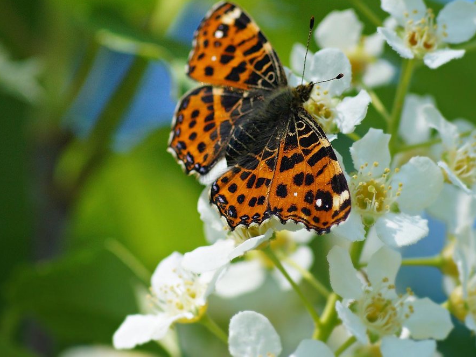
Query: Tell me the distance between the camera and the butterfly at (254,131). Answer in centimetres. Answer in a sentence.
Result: That's 14.0 cm.
